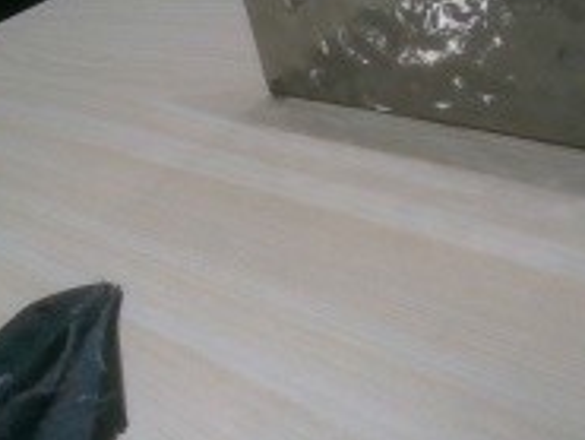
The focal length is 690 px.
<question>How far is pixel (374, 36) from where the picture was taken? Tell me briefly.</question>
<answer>About 29.0 centimetres.</answer>
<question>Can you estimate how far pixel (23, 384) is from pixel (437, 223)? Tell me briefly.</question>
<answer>Approximately 19.4 centimetres.</answer>
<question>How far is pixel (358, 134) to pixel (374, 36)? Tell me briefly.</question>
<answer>About 4.3 centimetres apart.</answer>
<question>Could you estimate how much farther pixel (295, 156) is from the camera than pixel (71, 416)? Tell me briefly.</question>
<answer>Close to 23.1 centimetres.</answer>
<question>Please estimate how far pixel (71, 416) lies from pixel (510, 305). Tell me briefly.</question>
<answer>Roughly 16.1 centimetres.</answer>
